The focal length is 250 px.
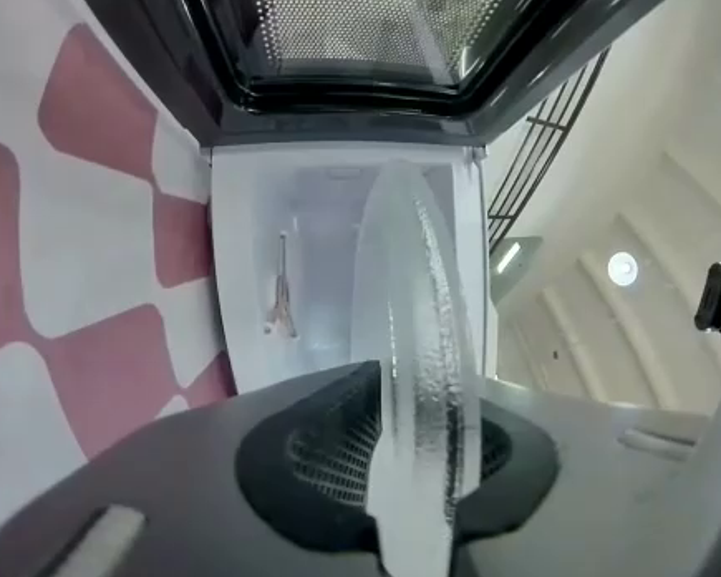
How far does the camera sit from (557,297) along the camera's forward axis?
184.99 inches

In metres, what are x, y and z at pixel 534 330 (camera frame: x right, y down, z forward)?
(4.242, 1.196, 5.350)

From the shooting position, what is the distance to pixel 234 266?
19.3cm

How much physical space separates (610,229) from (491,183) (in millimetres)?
3285

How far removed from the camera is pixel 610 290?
135.33 inches

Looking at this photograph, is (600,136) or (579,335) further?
(579,335)

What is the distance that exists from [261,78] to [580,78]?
3.47 m

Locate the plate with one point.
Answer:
(416, 324)

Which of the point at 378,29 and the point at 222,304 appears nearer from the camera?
the point at 378,29

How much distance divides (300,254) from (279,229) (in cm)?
11.5

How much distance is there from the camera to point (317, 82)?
120 millimetres

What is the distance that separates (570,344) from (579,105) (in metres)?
4.83

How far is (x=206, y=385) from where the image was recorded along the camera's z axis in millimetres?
187

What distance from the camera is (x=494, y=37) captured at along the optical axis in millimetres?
77

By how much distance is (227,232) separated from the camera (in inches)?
7.31

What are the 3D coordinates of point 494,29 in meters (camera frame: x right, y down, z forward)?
(0.064, -0.128, 0.071)

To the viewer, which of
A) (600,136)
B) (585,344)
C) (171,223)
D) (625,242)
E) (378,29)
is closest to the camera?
(378,29)

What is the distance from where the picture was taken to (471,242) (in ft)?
0.69
